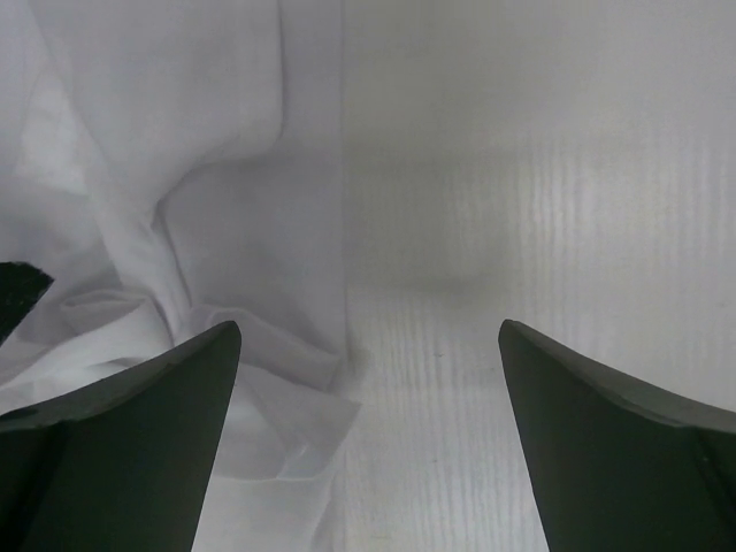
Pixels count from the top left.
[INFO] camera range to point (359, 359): 202 mm
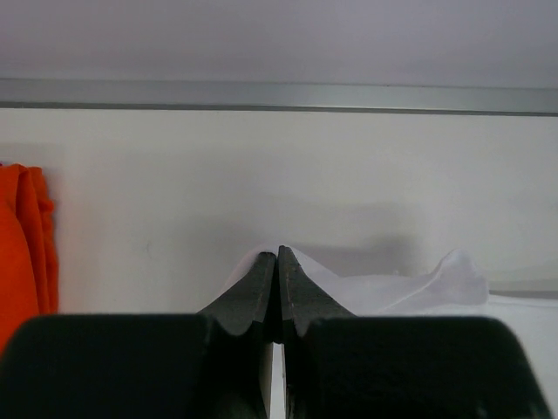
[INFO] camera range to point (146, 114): 280 mm
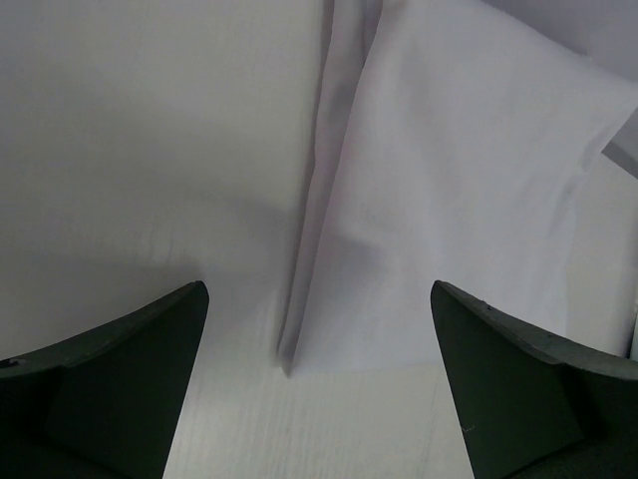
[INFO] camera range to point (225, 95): 154 mm
